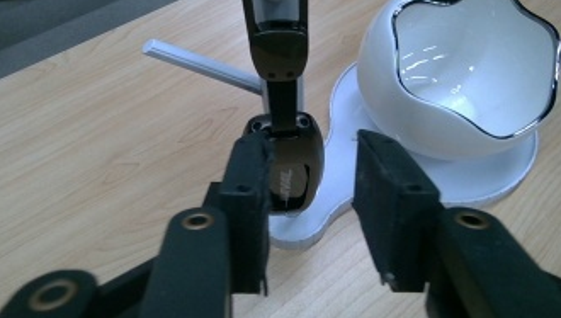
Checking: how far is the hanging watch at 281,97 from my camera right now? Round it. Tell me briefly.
The estimated depth of the hanging watch at 281,97 from the camera is 16 cm.
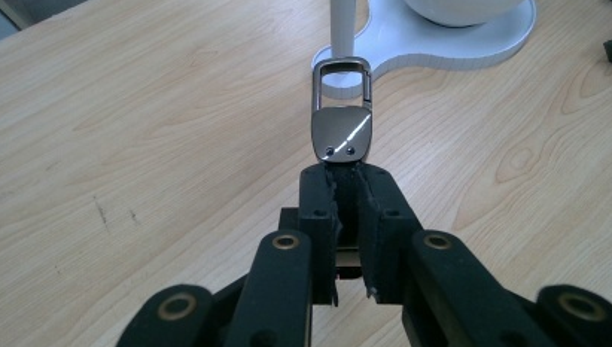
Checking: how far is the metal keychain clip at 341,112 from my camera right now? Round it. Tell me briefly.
The estimated depth of the metal keychain clip at 341,112 from the camera is 13 cm.
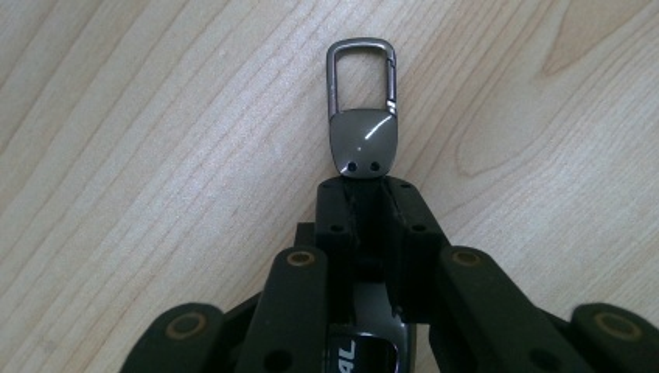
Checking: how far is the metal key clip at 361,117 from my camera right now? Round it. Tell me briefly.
The estimated depth of the metal key clip at 361,117 from the camera is 9 cm.
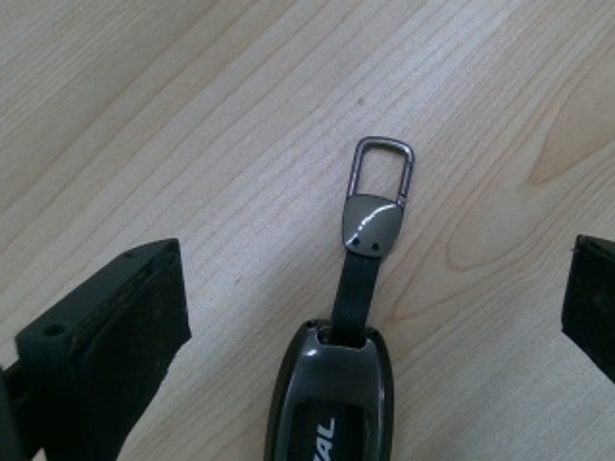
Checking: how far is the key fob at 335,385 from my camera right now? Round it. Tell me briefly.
The estimated depth of the key fob at 335,385 from the camera is 14 cm.
